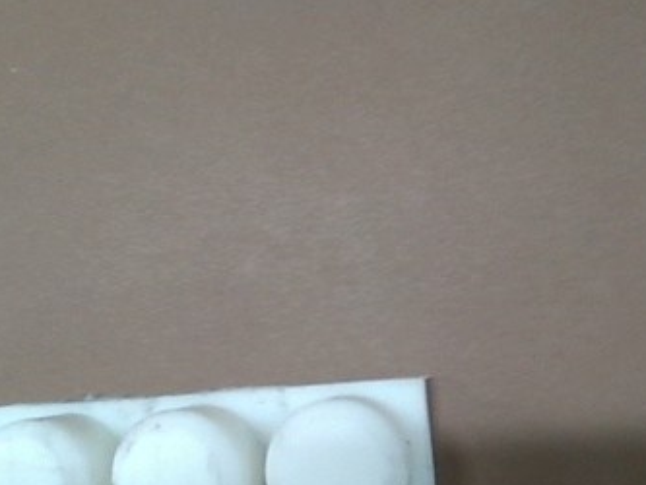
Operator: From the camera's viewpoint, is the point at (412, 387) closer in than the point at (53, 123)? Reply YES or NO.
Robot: YES.
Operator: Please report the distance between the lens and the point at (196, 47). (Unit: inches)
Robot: 7.2 inches.
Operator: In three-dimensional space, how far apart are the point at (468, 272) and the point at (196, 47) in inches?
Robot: 3.3 inches.
